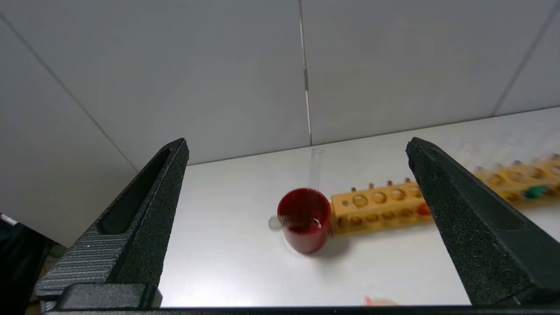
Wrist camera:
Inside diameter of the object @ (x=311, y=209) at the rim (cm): 7.3
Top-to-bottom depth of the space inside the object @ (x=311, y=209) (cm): 7.9
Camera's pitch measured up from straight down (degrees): 40
